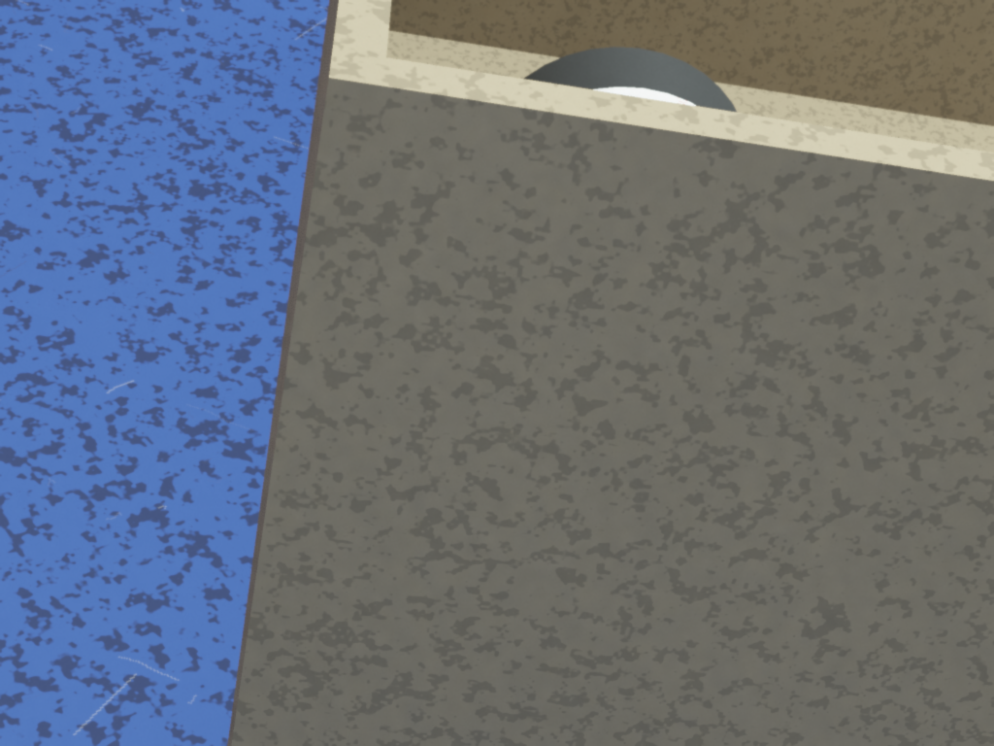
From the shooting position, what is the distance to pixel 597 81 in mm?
385

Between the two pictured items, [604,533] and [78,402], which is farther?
[78,402]

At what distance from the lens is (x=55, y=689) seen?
1.056 ft

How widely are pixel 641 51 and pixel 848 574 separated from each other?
21.9 centimetres

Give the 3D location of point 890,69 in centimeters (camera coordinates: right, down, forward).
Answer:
(9.6, -7.4, 49.6)

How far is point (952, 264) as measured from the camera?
167 mm

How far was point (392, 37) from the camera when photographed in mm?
488

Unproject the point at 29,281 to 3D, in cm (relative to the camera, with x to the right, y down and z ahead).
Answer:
(-9.2, -1.8, 39.8)

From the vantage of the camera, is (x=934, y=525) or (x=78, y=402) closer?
(x=934, y=525)

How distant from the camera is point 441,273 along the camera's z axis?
167mm

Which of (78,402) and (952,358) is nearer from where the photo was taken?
(952,358)

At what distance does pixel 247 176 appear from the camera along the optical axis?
438 millimetres

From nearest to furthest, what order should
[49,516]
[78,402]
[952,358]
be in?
[952,358], [49,516], [78,402]

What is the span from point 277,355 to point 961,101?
0.661 feet

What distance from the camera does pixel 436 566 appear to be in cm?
18.9

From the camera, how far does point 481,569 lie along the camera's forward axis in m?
0.19

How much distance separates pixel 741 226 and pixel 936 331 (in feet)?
0.07

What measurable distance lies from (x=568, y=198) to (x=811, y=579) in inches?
1.94

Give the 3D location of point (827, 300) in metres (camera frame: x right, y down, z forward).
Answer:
(0.028, -0.006, 0.169)

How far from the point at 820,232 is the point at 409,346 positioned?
36 mm

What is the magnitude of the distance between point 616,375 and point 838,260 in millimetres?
22

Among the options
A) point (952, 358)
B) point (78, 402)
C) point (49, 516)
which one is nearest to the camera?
point (952, 358)

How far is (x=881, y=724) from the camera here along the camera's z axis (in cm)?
20.3
